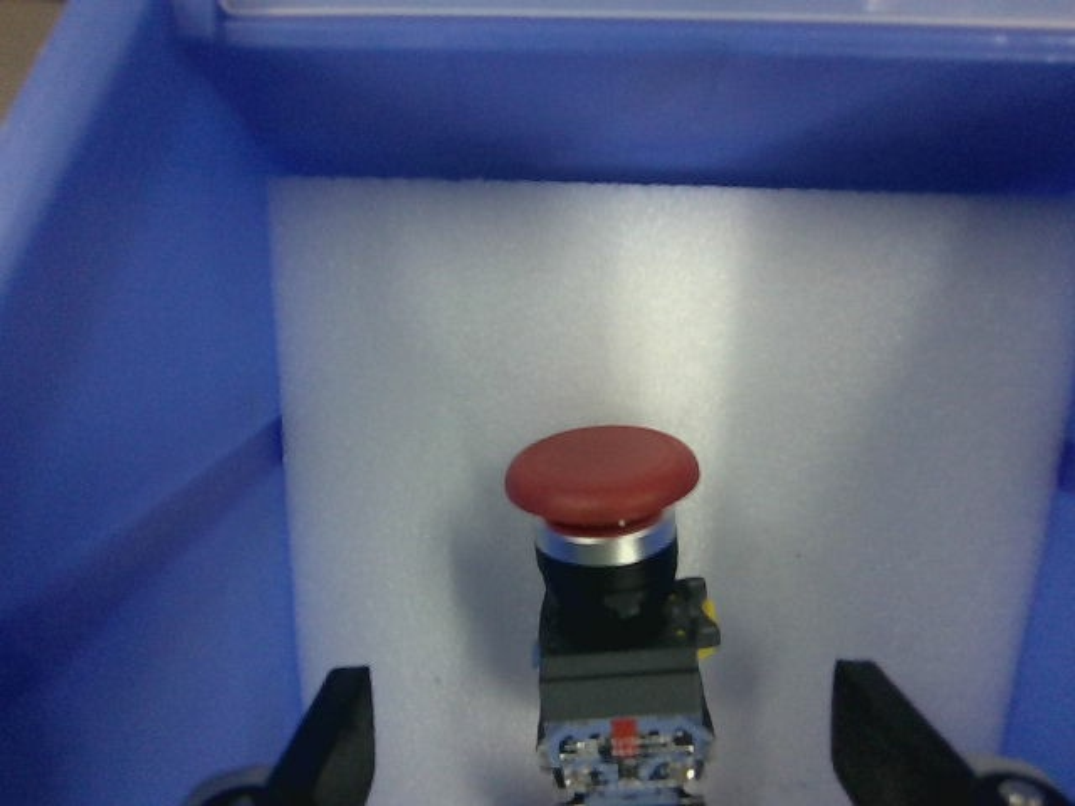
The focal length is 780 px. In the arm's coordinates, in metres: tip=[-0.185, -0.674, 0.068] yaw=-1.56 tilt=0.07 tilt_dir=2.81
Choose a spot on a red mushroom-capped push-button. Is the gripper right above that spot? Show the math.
Red mushroom-capped push-button: pixel (602, 479)
Spot straight below the gripper: (598, 684)
Gap right in the image ≈ 0.001 m
Gap up in the image ≈ 0.044 m
Image right, in the arm's axes = (cos(yaw), sin(yaw)) = (cos(-1.56), sin(-1.56)) = (0.011, -1.000)
Image up, in the arm's axes = (-sin(yaw), cos(yaw)) = (1.000, 0.011)
Move = gap right · image right + gap up · image up = 0.001 · (0.011, -1.000) + 0.044 · (1.000, 0.011) = (0.044, -0.001) m
Target = tip + move = (-0.185, -0.674) + (0.044, -0.001) = (-0.141, -0.675) m
Length of the move = √(0.044² + (-0.001)²) = 0.044 m
Lined up (within 0.02 m)? 0.044 ≥ 0.02, so no
